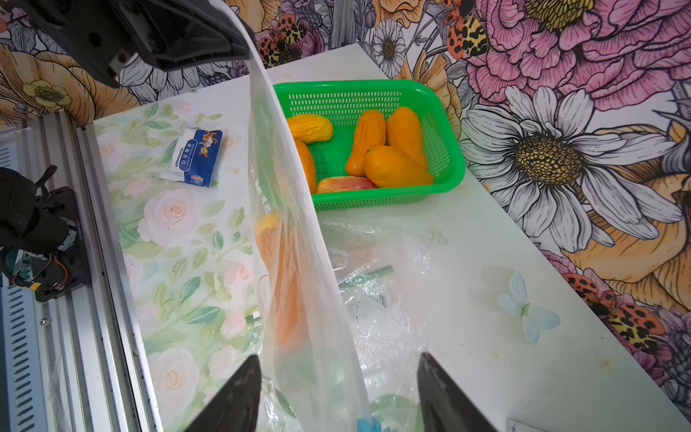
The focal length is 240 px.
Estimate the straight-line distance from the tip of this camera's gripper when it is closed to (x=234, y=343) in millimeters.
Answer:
351

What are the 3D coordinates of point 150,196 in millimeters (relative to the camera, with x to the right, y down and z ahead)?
(-365, -53, 467)

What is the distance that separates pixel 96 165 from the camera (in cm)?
48.6

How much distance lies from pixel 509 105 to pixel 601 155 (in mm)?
153

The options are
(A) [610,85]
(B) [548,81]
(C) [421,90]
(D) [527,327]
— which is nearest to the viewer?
(A) [610,85]

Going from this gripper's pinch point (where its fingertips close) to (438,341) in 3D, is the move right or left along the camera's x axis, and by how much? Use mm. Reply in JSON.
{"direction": "right", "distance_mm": 169}

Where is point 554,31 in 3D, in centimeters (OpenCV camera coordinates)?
(30.8, -25.9, 34.6)

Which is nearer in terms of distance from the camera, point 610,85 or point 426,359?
point 426,359

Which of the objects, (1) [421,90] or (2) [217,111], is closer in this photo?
(1) [421,90]

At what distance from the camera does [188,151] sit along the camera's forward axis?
0.471m

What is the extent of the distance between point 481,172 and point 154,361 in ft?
2.279

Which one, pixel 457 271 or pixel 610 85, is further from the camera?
pixel 457 271

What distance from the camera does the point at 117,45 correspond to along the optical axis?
0.159 m

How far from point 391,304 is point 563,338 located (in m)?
0.312

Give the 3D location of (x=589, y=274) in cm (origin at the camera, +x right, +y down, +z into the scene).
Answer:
(45.5, 8.2, 43.8)

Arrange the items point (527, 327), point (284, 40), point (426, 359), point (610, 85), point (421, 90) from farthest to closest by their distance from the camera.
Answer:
1. point (284, 40)
2. point (421, 90)
3. point (527, 327)
4. point (610, 85)
5. point (426, 359)

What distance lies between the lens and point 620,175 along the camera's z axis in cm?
34.9

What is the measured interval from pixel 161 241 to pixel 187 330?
0.159 meters

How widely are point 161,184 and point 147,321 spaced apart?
242 mm

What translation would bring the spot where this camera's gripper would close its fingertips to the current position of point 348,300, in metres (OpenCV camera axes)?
(0.016, 0.071, 0.328)

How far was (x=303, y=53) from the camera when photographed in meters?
0.717

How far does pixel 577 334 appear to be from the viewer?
0.432 m

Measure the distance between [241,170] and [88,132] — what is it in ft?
1.130

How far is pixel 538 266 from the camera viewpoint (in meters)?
0.479

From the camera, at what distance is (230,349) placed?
37.7 cm

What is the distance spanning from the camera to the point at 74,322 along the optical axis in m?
0.375

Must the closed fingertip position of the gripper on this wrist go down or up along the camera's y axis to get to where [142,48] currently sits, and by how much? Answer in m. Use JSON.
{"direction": "up", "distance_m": 0.160}
